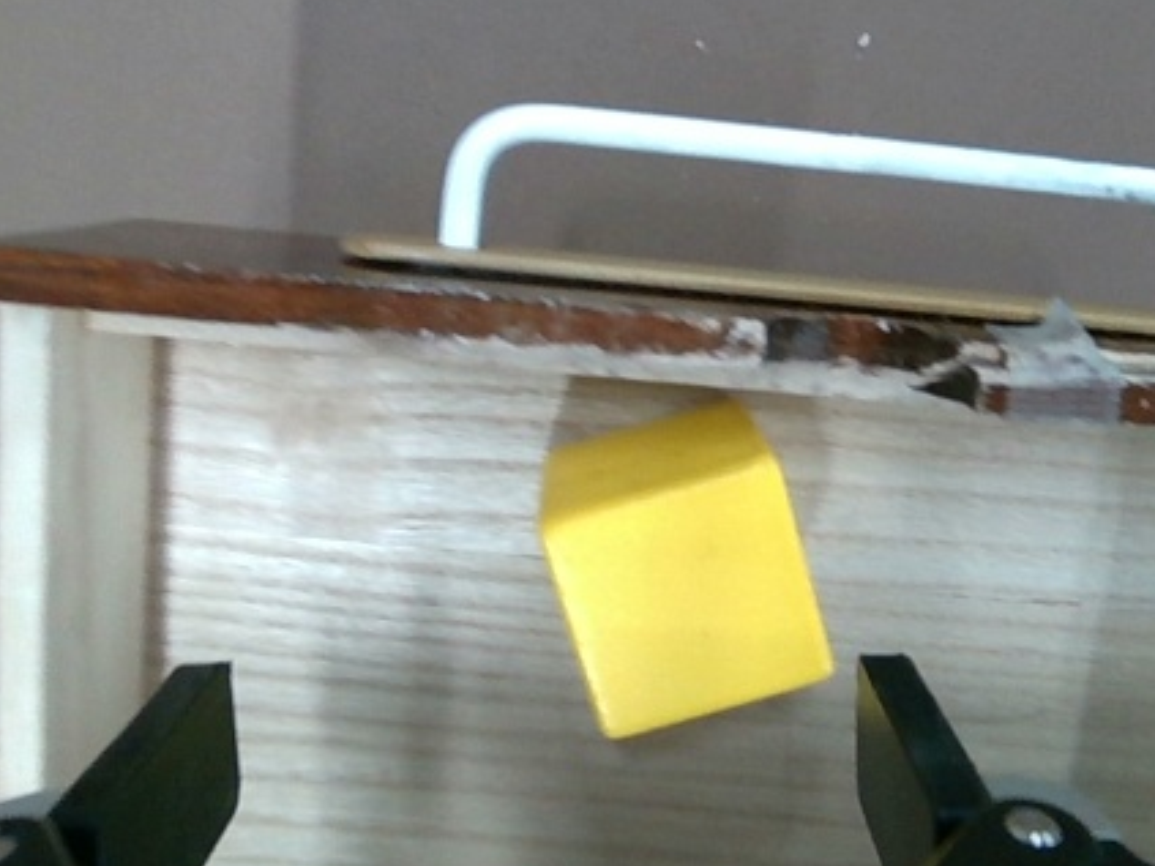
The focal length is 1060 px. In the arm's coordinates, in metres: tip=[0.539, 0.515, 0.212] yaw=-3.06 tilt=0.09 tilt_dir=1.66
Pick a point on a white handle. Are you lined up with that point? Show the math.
White handle: pixel (828, 154)
Going straight down, the gripper lands at: (557, 559)
Gap right in the picture ~ 0.055 m
Gap up in the picture ~ 0.076 m
Picture right, in the arm's axes = (cos(yaw), sin(yaw)) = (cos(-3.06), sin(-3.06)) = (-0.997, -0.082)
Picture up, in the arm's axes = (-sin(yaw), cos(yaw)) = (0.082, -0.997)
Move = gap right * picture right + gap up * picture up = 0.055 * (-0.997, -0.082) + 0.076 * (0.082, -0.997) = (-0.049, -0.080) m
Goal = tip + move = (0.539, 0.515) + (-0.049, -0.080) = (0.490, 0.435) m
Distance to move = sqrt((-0.049)**2 + (-0.080)**2) = 0.094 m
Lined up (within 0.02 m)? 0.094 >= 0.02, so no
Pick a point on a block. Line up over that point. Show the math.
Block: pixel (686, 572)
Going straight down, the gripper lands at: (557, 559)
Gap right in the picture ~ 0.026 m
Gap up in the picture ~ -0.003 m
Picture right, in the arm's axes = (cos(yaw), sin(yaw)) = (cos(-3.06), sin(-3.06)) = (-0.997, -0.082)
Picture up, in the arm's axes = (-sin(yaw), cos(yaw)) = (0.082, -0.997)
Move = gap right * picture right + gap up * picture up = 0.026 * (-0.997, -0.082) + (-0.003) * (0.082, -0.997) = (-0.026, 0.001) m
Goal = tip + move = (0.539, 0.515) + (-0.026, 0.001) = (0.513, 0.516) m
Distance to move = sqrt((-0.026)**2 + 0.001**2) = 0.026 m
Lined up already (within 0.02 m)? 0.026 >= 0.02, so no
